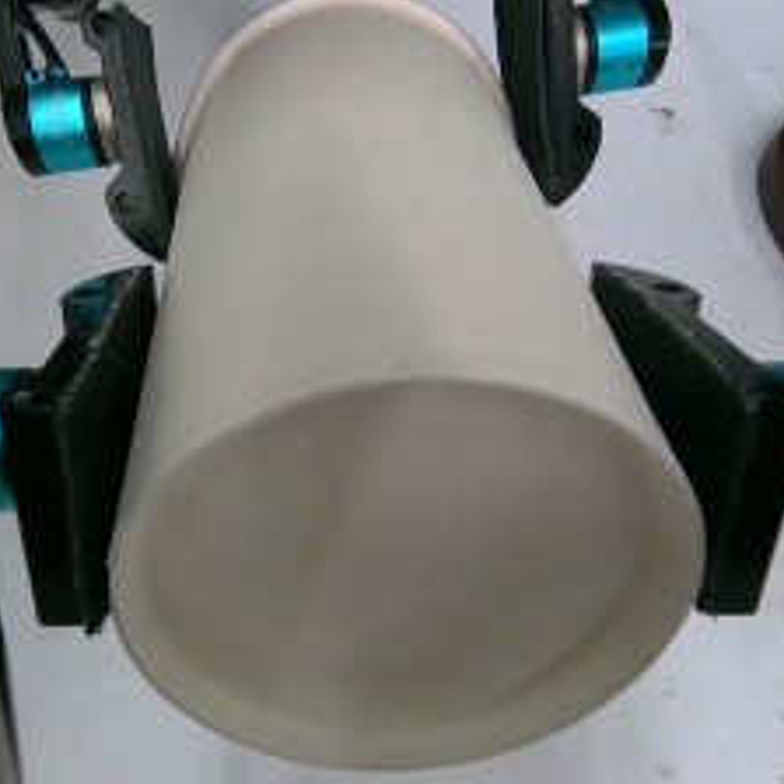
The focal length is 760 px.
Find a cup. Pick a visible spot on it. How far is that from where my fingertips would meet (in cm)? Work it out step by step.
Where the fingertips would meet: at (371, 407), depth ≈ 11.2 cm
Cup: at (393, 379), depth ≈ 6.5 cm
Forward = object depth - fingertip depth = 6.5 - 11.2 = -4.7 cm
Right of the fingertips ≈ -0.2 cm
Down from the fingertips ≈ -0.5 cm
Straight-line distance = sqrt(forward^2 + right^2 + down^2) = sqrt((-4.7)^2 + (-0.2)^2 + (-0.5)^2) = 4.7 cm
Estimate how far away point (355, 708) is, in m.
0.09
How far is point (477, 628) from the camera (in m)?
0.08
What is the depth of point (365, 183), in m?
0.09
